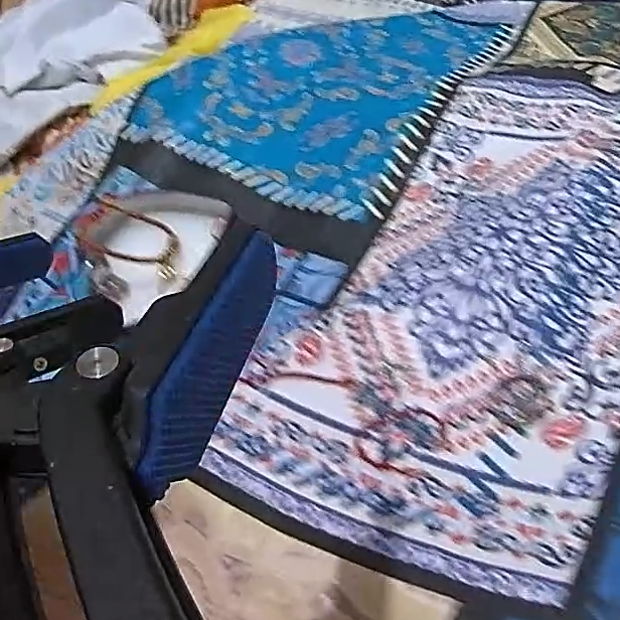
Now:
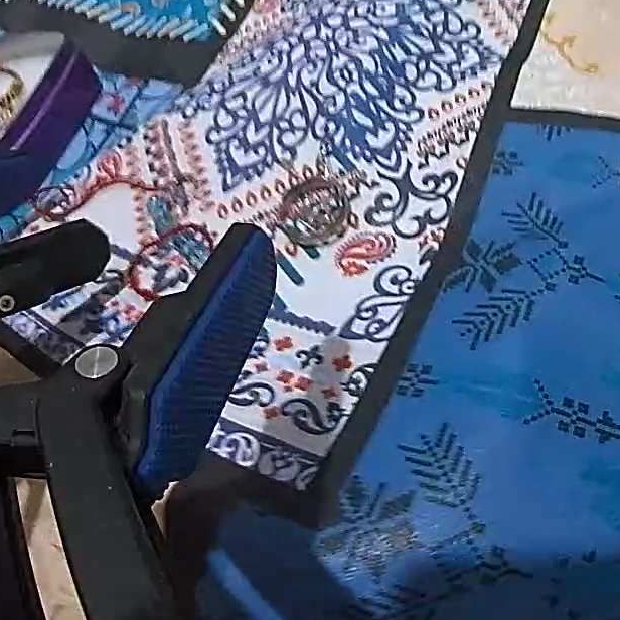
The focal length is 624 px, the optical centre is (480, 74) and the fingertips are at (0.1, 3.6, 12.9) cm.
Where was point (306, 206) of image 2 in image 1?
[511, 394]
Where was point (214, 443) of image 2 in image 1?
[473, 579]
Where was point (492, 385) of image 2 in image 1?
out of view
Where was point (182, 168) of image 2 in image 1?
[388, 356]
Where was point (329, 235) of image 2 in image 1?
[532, 417]
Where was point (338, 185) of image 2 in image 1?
[537, 378]
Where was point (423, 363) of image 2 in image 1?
out of view
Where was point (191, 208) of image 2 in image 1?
[403, 391]
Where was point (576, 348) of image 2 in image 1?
out of view
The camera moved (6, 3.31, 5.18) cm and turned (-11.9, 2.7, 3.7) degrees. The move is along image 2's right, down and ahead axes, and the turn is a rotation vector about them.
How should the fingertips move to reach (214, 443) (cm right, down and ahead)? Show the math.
In image 1: (473, 579)
Lens distortion: too large to triangulate
Estimated depth ≈ 11.3 cm
Right of the camera ≈ -6.0 cm
Down from the camera ≈ 8.3 cm
Offset = (right, down, depth) − fingertips = (-6.0, 8.3, 11.3) − (0.1, 3.6, 12.9) = (-6.1, 4.7, -1.6) cm
Between the fingers? no
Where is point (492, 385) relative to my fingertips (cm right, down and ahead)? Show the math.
In image 1: out of view, so can't triangulate
Estimated depth ≈ 12.5 cm
Right of the camera ≈ 0.3 cm
Down from the camera ≈ 6.9 cm
Offset = (right, down, depth) − fingertips = (0.3, 6.9, 12.5) − (0.1, 3.6, 12.9) = (0.2, 3.3, -0.4) cm
Between the fingers? no
